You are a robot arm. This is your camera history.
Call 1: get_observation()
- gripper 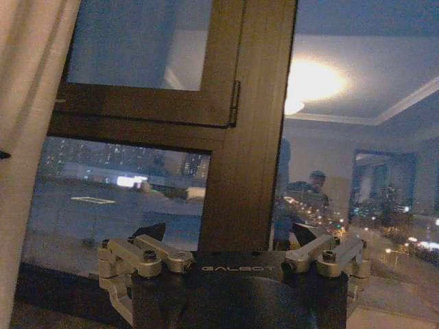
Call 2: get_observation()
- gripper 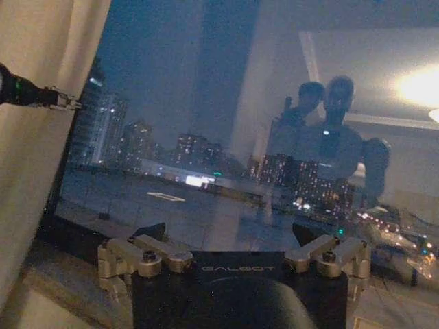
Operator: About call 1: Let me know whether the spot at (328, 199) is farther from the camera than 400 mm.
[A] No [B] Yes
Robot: B
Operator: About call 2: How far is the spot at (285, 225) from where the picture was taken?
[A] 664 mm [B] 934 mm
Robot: A
